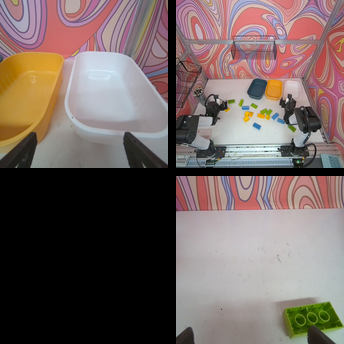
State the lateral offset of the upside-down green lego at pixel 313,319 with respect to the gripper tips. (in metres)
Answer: 0.085 to the right
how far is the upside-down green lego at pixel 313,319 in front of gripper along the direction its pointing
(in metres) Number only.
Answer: 0.044
